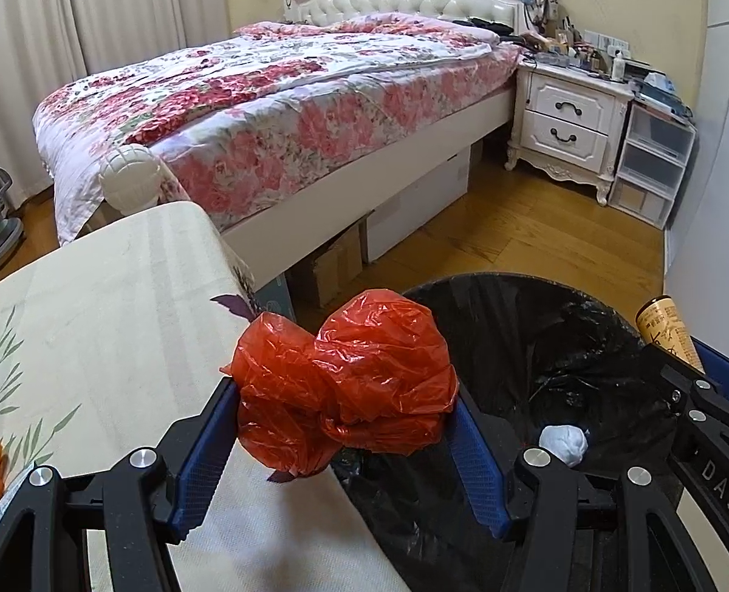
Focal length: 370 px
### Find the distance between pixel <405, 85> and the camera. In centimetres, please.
83.7 centimetres

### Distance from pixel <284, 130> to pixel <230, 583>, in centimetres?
67.5 centimetres

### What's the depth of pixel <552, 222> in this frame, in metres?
1.348 metres

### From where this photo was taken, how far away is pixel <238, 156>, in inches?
22.8 inches

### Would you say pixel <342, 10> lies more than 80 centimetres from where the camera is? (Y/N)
Y

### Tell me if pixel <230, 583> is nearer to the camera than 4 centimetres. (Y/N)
N

